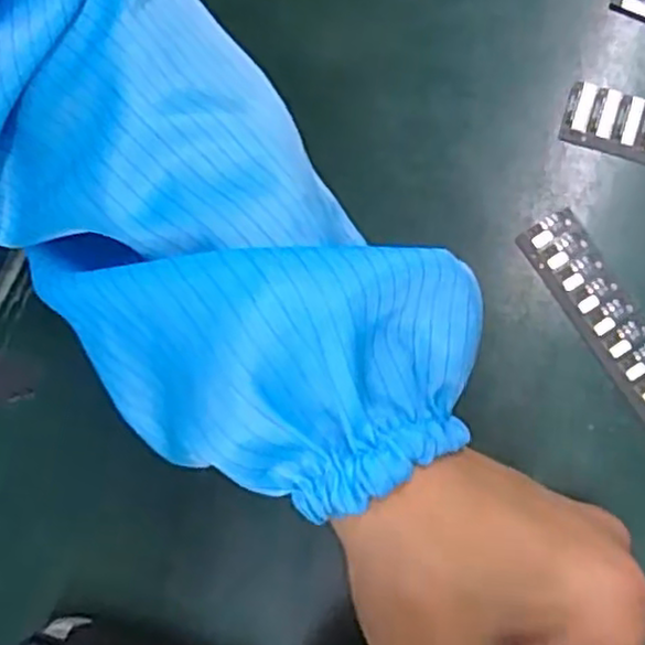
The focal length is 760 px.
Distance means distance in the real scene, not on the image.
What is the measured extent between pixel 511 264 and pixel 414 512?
0.117 metres

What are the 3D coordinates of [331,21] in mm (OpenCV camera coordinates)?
(4, -124, 310)

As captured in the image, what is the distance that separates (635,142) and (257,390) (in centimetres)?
18.5

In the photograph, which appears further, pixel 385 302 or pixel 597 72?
pixel 597 72

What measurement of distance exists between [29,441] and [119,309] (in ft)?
0.333

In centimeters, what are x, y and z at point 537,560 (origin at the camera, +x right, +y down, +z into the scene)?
(5.8, 6.4, 19.9)

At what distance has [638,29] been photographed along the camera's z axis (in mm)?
291

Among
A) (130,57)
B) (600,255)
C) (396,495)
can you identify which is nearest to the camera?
(396,495)

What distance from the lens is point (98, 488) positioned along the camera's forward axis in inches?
11.53

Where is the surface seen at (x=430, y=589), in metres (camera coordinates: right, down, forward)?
(0.029, 0.070, 0.202)

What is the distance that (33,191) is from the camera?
260 millimetres

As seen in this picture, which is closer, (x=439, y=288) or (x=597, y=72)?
(x=439, y=288)

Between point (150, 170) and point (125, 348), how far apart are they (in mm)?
53

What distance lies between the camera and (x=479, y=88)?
0.982 ft

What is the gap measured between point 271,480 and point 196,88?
0.393 feet

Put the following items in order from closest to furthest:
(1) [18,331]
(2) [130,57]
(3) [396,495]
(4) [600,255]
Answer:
(3) [396,495] → (2) [130,57] → (4) [600,255] → (1) [18,331]

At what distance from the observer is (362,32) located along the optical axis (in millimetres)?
308

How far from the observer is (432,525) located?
204 mm

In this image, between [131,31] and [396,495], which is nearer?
[396,495]

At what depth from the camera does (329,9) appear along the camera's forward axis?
1.024ft

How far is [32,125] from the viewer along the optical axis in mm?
257

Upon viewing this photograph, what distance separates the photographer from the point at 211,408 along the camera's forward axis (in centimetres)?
20.3
